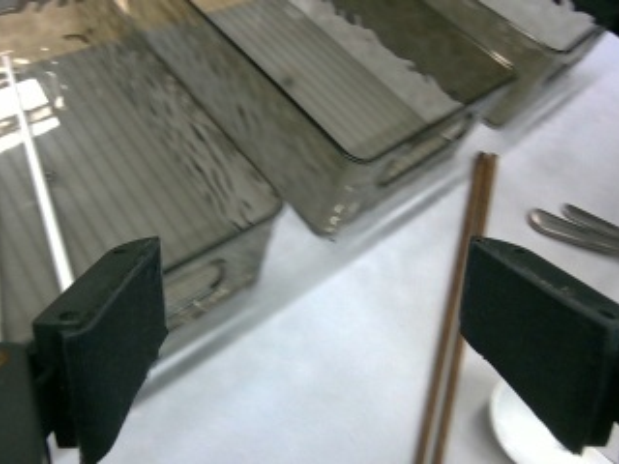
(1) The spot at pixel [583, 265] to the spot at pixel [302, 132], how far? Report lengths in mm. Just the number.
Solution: 227
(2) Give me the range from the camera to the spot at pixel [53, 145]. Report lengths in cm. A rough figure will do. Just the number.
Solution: 26
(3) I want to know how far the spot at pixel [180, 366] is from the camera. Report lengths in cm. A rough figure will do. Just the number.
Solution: 21
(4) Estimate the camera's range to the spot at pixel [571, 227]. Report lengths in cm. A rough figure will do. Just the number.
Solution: 32
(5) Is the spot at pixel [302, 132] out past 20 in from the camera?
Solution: No
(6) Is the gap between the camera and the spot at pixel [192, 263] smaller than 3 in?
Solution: No
